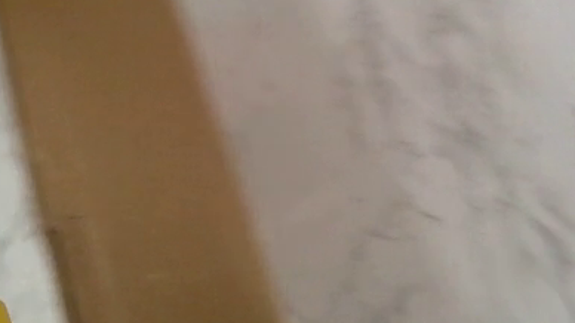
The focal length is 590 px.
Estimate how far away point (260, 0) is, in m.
0.38
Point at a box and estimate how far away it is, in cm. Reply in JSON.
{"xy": [143, 249], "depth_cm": 14.5}
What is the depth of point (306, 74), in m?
0.36
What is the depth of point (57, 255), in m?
0.14
